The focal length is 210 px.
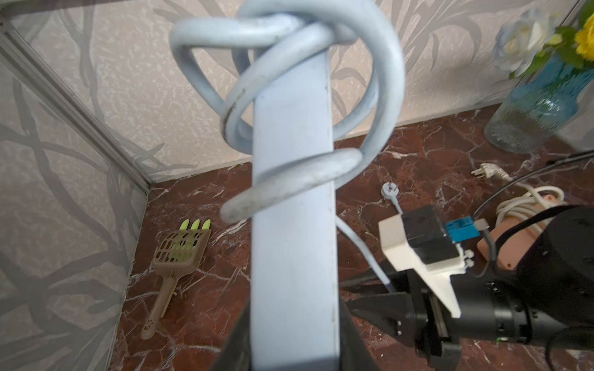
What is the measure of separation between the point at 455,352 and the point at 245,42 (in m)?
0.238

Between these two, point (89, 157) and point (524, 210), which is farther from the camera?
point (89, 157)

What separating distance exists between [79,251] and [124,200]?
159 mm

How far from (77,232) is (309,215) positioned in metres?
0.530

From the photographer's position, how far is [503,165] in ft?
1.734

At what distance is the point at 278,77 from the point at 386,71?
0.108 feet

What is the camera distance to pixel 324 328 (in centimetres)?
6.1

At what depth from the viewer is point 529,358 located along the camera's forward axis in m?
0.315

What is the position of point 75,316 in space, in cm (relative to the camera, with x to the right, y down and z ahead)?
(-37.6, 21.1, 35.4)

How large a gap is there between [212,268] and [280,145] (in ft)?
1.416

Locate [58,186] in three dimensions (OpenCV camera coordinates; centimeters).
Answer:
(-42.6, 0.3, 37.2)

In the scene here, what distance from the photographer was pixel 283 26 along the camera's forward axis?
62mm

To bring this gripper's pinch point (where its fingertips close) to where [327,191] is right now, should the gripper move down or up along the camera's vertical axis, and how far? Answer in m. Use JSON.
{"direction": "up", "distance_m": 0.048}

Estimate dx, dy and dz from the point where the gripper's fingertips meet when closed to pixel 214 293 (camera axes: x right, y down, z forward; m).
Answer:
(-0.155, 0.144, 0.302)

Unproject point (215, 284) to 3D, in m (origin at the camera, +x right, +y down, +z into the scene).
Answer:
(-0.158, 0.183, 0.408)

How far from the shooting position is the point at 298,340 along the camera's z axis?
2.42 inches

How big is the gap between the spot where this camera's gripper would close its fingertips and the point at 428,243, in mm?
109

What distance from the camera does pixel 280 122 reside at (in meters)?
0.067

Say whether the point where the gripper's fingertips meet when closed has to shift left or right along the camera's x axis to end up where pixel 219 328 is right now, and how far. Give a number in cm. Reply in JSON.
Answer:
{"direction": "left", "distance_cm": 13.4}

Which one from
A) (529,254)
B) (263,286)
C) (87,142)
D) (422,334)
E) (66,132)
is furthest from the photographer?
(87,142)

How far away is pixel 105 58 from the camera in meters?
0.379

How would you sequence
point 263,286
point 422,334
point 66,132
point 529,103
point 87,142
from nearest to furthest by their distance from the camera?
point 263,286
point 422,334
point 66,132
point 87,142
point 529,103

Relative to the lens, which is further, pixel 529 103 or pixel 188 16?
pixel 529 103

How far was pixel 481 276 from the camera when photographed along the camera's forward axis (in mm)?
196

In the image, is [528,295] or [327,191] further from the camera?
[528,295]

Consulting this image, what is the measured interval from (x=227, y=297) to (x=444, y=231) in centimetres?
37.9

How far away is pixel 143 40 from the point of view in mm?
376
